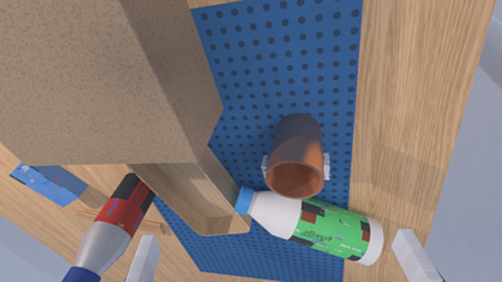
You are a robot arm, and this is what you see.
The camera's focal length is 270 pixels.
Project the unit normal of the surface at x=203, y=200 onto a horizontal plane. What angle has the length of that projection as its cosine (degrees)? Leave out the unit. 90
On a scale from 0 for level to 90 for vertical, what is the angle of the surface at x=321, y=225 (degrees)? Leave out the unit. 55
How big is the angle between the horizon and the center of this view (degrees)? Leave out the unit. 47
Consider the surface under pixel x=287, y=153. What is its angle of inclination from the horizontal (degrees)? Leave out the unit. 90
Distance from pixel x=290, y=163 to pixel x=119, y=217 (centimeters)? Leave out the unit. 18.7
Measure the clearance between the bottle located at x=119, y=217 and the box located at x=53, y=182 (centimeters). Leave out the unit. 9.2
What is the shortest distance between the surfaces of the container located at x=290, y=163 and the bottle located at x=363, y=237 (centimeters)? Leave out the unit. 5.2
